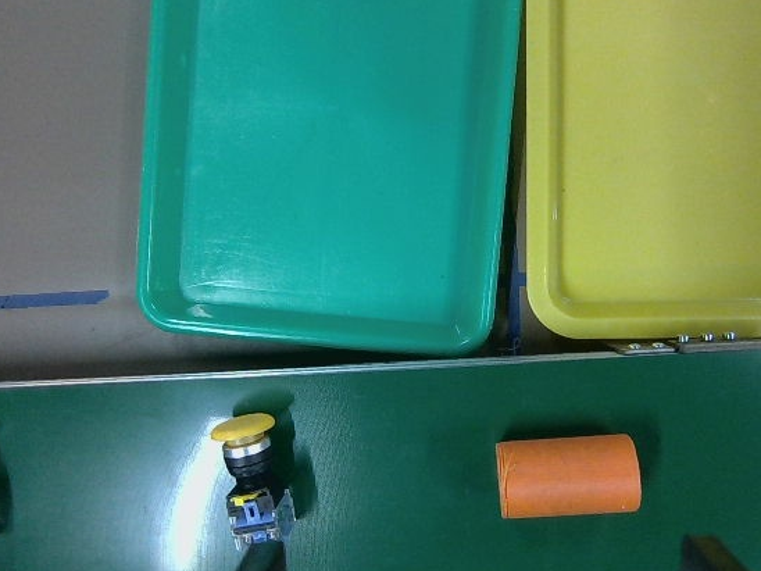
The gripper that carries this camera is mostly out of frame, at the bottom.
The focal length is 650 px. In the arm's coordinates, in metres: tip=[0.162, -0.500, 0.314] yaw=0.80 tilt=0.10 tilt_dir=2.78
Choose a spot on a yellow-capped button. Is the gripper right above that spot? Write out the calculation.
Yellow-capped button: at (247, 427)
Where the gripper would land: (467, 403)
Error right in the picture ≈ -0.136 m
Error up in the picture ≈ -0.009 m
Picture right, in the arm's axes = (cos(yaw), sin(yaw)) = (cos(0.80), sin(0.80)) = (0.697, 0.717)
Picture up, in the arm's axes = (-sin(yaw), cos(yaw)) = (-0.717, 0.697)
Move = error right · picture right + error up · picture up = -0.136 · (0.697, 0.717) + (-0.009) · (-0.717, 0.697) = (-0.088, -0.104) m
Target = tip + move = (0.162, -0.500) + (-0.088, -0.104) = (0.074, -0.604) m
Distance to move = √((-0.088)² + (-0.104)²) = 0.136 m
Lined up (within 0.02 m)? 0.136 ≥ 0.02, so no
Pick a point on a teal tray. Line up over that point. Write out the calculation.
Teal tray: at (327, 128)
Where the gripper would land: (467, 403)
Error right in the picture ≈ -0.096 m
Error up in the picture ≈ 0.192 m
Picture right, in the arm's axes = (cos(yaw), sin(yaw)) = (cos(0.80), sin(0.80)) = (0.697, 0.717)
Picture up, in the arm's axes = (-sin(yaw), cos(yaw)) = (-0.717, 0.697)
Move = error right · picture right + error up · picture up = -0.096 · (0.697, 0.717) + 0.192 · (-0.717, 0.697) = (-0.205, 0.065) m
Target = tip + move = (0.162, -0.500) + (-0.205, 0.065) = (-0.043, -0.435) m
Distance to move = √((-0.205)² + 0.065²) = 0.215 m
Lined up already (within 0.02 m)? 0.215 ≥ 0.02, so no
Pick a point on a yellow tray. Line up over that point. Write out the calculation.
Yellow tray: at (700, 132)
Where the gripper would land: (467, 403)
Error right in the picture ≈ 0.168 m
Error up in the picture ≈ 0.179 m
Picture right, in the arm's axes = (cos(yaw), sin(yaw)) = (cos(0.80), sin(0.80)) = (0.697, 0.717)
Picture up, in the arm's axes = (-sin(yaw), cos(yaw)) = (-0.717, 0.697)
Move = error right · picture right + error up · picture up = 0.168 · (0.697, 0.717) + 0.179 · (-0.717, 0.697) = (-0.011, 0.245) m
Target = tip + move = (0.162, -0.500) + (-0.011, 0.245) = (0.151, -0.255) m
Distance to move = √((-0.011)² + 0.245²) = 0.245 m
Lined up already (within 0.02 m)? 0.245 ≥ 0.02, so no
